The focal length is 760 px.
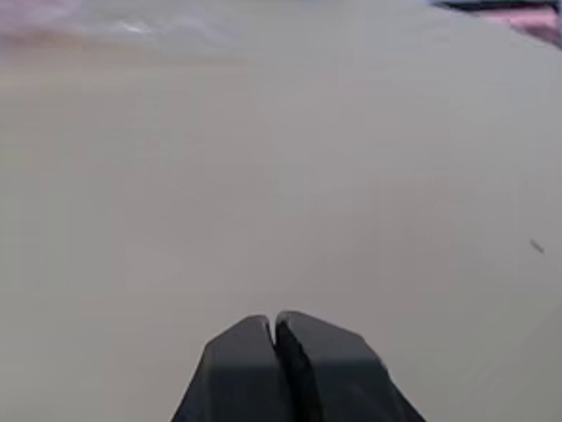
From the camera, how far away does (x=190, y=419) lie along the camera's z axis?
0.072 meters

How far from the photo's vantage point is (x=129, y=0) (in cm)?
41.3

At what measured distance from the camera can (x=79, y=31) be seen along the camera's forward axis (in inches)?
15.19

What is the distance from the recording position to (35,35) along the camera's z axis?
0.366 m

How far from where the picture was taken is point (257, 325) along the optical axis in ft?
0.289

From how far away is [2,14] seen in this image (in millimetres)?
341
